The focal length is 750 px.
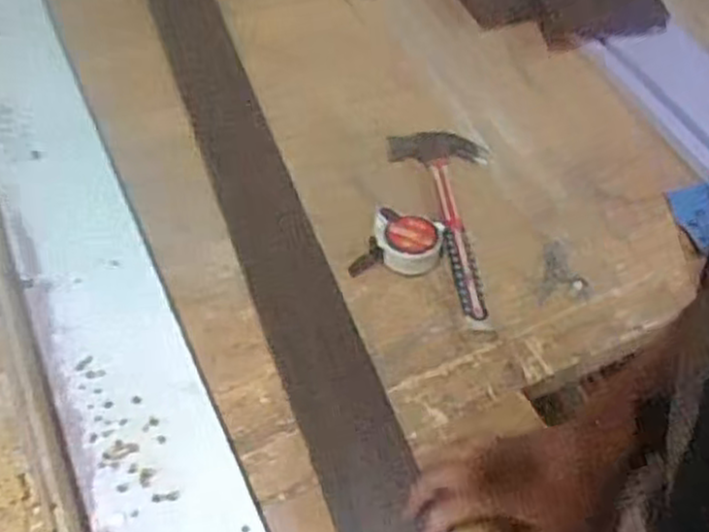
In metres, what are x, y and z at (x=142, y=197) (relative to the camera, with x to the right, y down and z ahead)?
(-0.229, -0.074, 0.819)

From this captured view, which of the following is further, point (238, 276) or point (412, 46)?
point (412, 46)

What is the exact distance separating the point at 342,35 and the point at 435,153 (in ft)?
0.87

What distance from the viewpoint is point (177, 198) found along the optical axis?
0.82m

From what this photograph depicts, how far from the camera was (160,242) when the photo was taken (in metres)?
0.79

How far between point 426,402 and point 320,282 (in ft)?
0.55

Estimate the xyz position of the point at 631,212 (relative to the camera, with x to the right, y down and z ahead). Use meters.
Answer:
(0.314, -0.061, 0.828)

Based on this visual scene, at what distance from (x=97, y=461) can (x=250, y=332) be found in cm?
17.6

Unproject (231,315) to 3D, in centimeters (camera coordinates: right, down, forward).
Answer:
(-12.0, 4.8, 74.0)

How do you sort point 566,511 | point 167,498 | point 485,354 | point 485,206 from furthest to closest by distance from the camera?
point 485,206 → point 485,354 → point 167,498 → point 566,511

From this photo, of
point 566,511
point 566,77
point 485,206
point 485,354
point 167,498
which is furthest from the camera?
point 566,77

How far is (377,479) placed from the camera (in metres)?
0.64

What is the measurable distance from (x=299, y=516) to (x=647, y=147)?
0.60 metres

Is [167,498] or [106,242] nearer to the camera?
[167,498]

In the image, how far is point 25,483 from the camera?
0.64 m

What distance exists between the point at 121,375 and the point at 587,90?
0.69m

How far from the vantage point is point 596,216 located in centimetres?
82.8

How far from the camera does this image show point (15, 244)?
2.526ft

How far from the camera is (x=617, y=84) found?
98.1 centimetres

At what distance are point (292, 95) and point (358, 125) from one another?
0.287ft

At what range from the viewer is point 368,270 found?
2.528ft

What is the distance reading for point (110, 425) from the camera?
654 mm

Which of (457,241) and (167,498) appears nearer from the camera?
(167,498)
